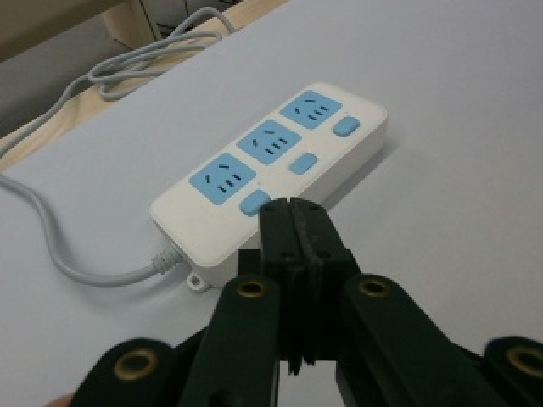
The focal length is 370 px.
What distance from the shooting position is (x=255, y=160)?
0.247 meters

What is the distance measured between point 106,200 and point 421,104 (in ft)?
0.873

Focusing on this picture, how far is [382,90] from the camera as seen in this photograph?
1.056 ft

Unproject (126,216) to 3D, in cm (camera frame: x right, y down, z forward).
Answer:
(-11.0, 1.0, 27.4)

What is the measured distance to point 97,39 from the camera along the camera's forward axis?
210.0 cm

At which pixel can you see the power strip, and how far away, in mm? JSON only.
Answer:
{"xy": [274, 175], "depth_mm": 236}

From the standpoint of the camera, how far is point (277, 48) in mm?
392

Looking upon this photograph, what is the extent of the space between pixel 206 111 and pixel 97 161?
10.8 centimetres

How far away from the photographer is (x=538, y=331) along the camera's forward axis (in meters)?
0.185

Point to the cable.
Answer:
[50,229]

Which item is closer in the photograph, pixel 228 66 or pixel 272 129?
pixel 272 129

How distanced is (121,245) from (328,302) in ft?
0.698

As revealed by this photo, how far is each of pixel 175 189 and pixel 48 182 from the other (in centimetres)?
14.8

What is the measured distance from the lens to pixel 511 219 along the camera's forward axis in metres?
0.226

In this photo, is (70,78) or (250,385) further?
(70,78)

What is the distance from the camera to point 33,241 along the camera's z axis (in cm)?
27.2

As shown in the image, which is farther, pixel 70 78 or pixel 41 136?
pixel 70 78

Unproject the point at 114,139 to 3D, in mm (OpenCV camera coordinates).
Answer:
(-146, -59, 336)

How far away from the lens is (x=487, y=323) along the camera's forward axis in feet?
0.625
